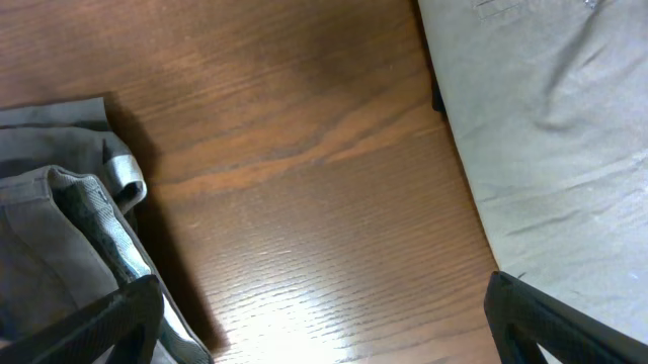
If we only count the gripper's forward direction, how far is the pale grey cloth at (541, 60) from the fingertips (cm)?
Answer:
17.1
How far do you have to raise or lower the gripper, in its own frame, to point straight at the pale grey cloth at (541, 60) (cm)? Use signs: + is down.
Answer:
-5.4
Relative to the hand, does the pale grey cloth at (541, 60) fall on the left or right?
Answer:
right
